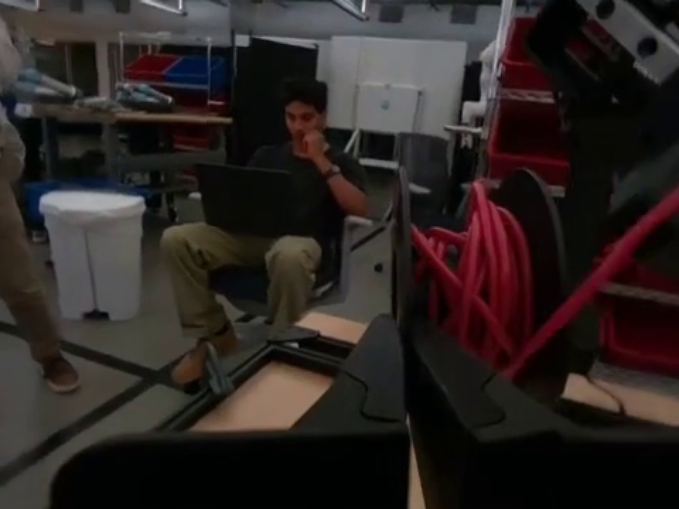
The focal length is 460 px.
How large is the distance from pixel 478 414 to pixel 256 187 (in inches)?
62.85

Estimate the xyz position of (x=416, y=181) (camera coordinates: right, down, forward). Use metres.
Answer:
(0.558, -0.524, 3.275)

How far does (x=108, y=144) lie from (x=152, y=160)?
430 millimetres

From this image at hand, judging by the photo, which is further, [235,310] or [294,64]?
[294,64]

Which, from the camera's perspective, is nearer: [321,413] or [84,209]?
[321,413]

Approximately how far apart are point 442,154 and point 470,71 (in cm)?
144.1

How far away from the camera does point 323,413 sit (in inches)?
2.46

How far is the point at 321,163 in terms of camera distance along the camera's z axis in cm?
192.4

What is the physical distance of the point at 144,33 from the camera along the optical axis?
17.618ft

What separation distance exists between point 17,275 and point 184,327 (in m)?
0.598

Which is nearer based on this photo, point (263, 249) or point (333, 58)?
point (263, 249)

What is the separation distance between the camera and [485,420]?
6.0cm

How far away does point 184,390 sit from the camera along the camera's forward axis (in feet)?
6.094

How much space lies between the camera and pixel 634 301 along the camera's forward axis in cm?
178.9

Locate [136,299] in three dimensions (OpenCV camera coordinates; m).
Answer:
(-1.066, 0.235, 2.473)

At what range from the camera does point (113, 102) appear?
3307 millimetres

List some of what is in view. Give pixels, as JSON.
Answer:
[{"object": "single strand", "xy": [620, 255]}, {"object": "spool", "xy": [399, 262]}]

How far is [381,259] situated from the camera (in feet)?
11.643
